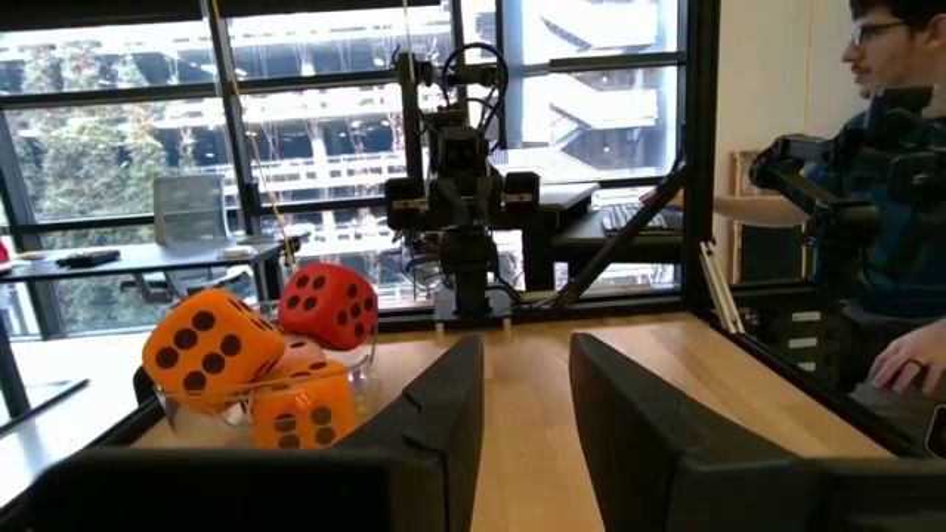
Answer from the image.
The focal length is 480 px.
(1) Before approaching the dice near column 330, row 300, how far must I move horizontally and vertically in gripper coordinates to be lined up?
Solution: left by 0.169 m, down by 0.149 m
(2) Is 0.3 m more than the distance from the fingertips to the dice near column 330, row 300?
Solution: no
